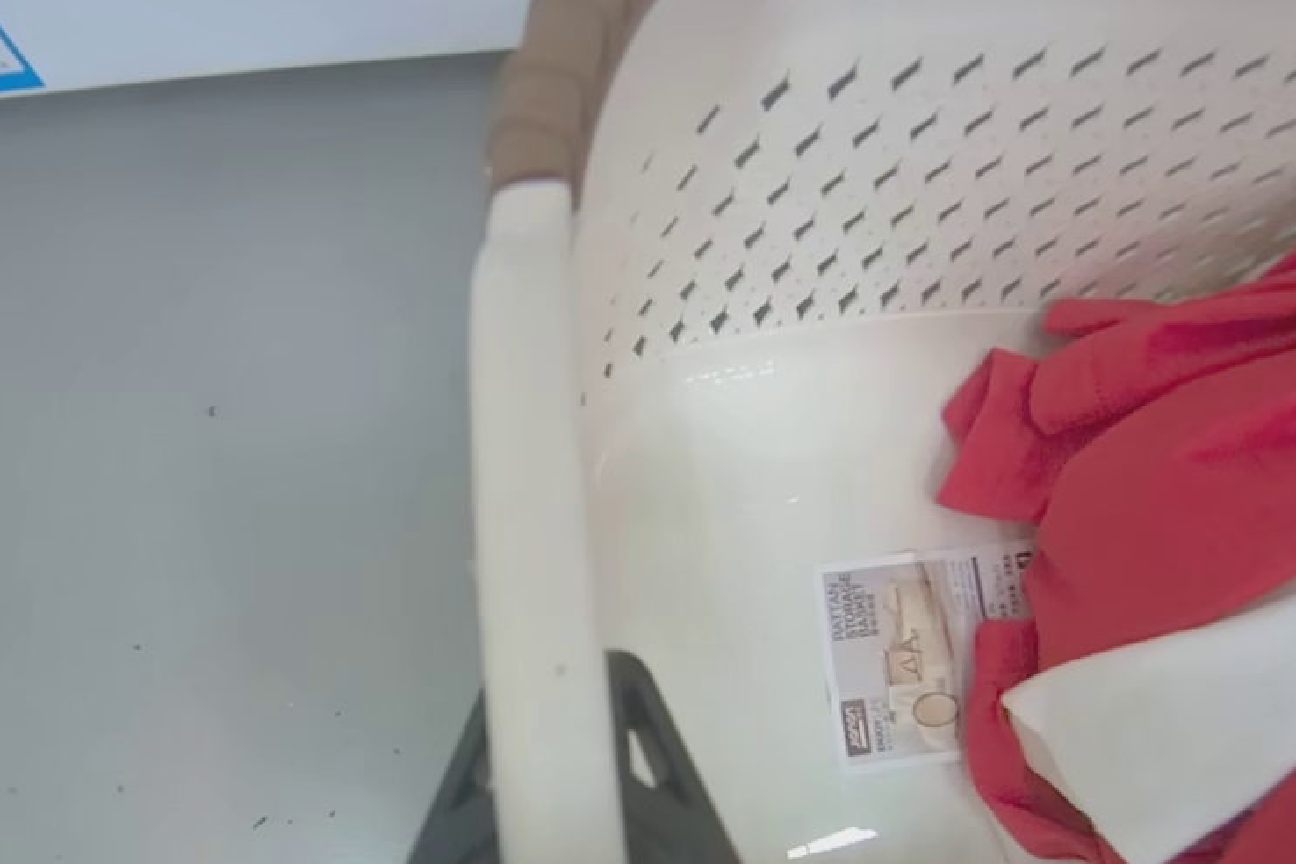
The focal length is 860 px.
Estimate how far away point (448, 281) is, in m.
0.255
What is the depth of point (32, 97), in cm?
24.8
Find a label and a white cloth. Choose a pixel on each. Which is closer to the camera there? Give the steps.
Label: at (905, 603), depth ~ 25.9 cm
White cloth: at (1170, 726), depth ~ 20.1 cm
Depths: 20.1 < 25.9
Answer: white cloth
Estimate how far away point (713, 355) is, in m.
0.245
